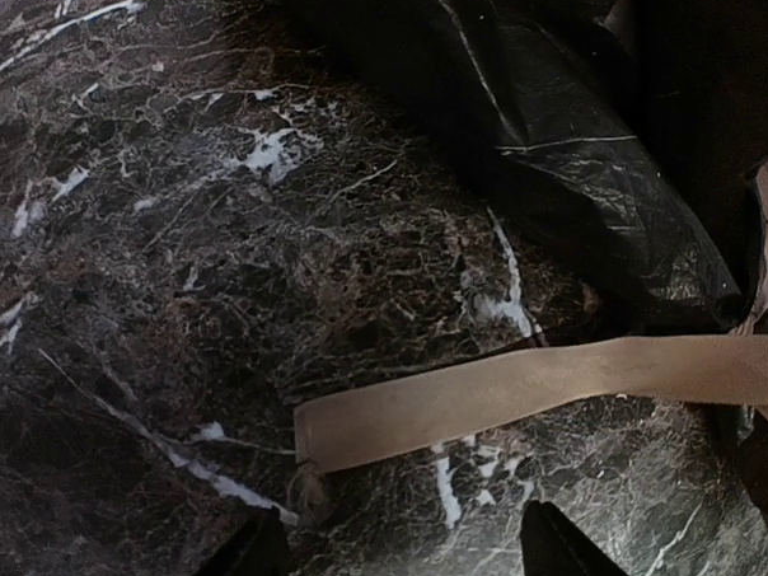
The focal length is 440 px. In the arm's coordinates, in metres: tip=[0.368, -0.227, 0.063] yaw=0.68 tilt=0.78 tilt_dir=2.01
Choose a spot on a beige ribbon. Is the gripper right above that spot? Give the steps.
Beige ribbon: at (369, 424)
Spot straight below the gripper: (373, 503)
Error right in the image ≈ -0.001 m
Error up in the image ≈ 0.028 m
Image right, in the arm's axes = (cos(yaw), sin(yaw)) = (cos(0.68), sin(0.68)) = (0.778, 0.629)
Image up, in the arm's axes = (-sin(yaw), cos(yaw)) = (-0.629, 0.778)
Move = error right × image right + error up × image up = -0.001 × (0.778, 0.629) + 0.028 × (-0.629, 0.778) = (-0.018, 0.021) m
New position = tip + move = (0.368, -0.227) + (-0.018, 0.021) = (0.350, -0.206) m
Distance to move = √((-0.018)² + 0.021²) = 0.028 m
Lined up (within 0.02 m)? 0.028 ≥ 0.02, so no
